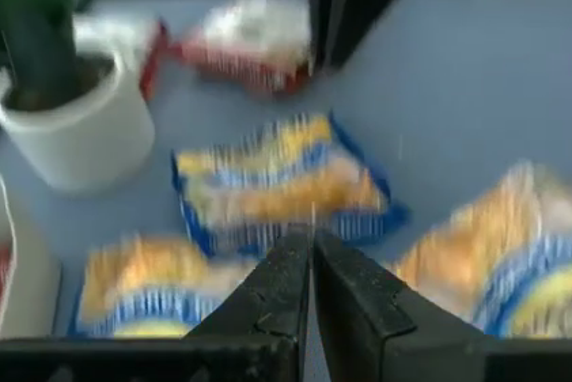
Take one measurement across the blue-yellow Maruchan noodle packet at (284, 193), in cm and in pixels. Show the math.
True span ≈ 12.2 cm
Opposite edges: (186, 222), (374, 167)
Span in the image = √((374 - 186)² + (222 - 167)²) = 196 px
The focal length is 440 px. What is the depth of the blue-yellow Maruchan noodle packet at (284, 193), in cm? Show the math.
Distance = focal length · true span / span in the image = 440 · 12.2 / 196 = 27.4 cm
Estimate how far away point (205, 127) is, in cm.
37.2
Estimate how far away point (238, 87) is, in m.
0.401
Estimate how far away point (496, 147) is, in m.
0.318
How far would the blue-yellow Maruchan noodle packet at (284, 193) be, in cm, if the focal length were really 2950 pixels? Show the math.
Distance = focal length · true span / span in the image = 2950 · 12.2 / 196 = 183.6 cm
